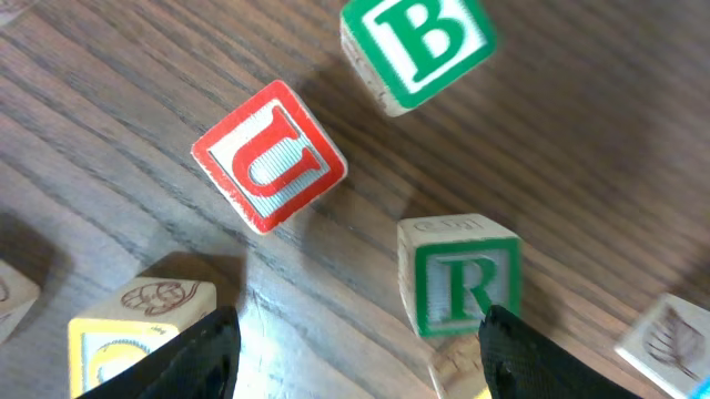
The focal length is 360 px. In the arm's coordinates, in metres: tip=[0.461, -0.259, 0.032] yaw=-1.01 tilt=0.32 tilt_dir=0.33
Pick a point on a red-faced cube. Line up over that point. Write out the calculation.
Red-faced cube: pixel (267, 154)
Where the gripper would land: (347, 279)
Gap right in the picture ≈ -0.022 m
Gap up in the picture ≈ 0.046 m
Picture right, in the arm's axes = (cos(yaw), sin(yaw)) = (cos(-1.01), sin(-1.01)) = (0.532, -0.847)
Picture up, in the arm's axes = (-sin(yaw), cos(yaw)) = (0.847, 0.532)
Move = gap right × picture right + gap up × picture up = -0.022 × (0.532, -0.847) + 0.046 × (0.847, 0.532) = (0.027, 0.043) m
New position = tip + move = (0.461, -0.259) + (0.027, 0.043) = (0.488, -0.216) m
Length of the move = √(0.027² + 0.043²) = 0.051 m
Already lined up (within 0.02 m)? 0.051 ≥ 0.02, so no
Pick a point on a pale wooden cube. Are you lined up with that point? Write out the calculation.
Pale wooden cube: pixel (156, 306)
Where the gripper would land: (347, 279)
Gap right in the picture ≈ -0.059 m
Gap up in the picture ≈ -0.001 m
Picture right, in the arm's axes = (cos(yaw), sin(yaw)) = (cos(-1.01), sin(-1.01)) = (0.532, -0.847)
Picture up, in the arm's axes = (-sin(yaw), cos(yaw)) = (0.847, 0.532)
Move = gap right × picture right + gap up × picture up = -0.059 × (0.532, -0.847) + (-0.001) × (0.847, 0.532) = (-0.032, 0.049) m
New position = tip + move = (0.461, -0.259) + (-0.032, 0.049) = (0.429, -0.210) m
Length of the move = √((-0.032)² + 0.049²) = 0.059 m
Lined up (within 0.02 m)? 0.059 ≥ 0.02, so no
